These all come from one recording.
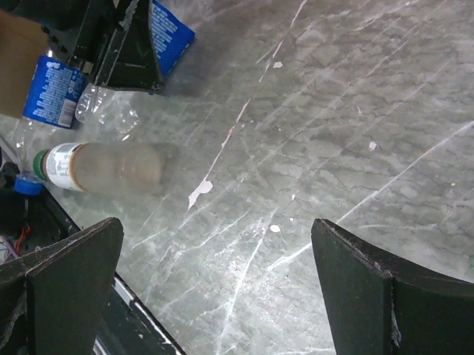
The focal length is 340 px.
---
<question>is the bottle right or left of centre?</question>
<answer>Left.</answer>
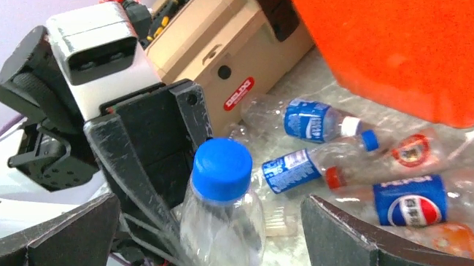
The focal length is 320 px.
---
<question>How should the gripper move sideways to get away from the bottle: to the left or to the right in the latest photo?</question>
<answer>Left.</answer>
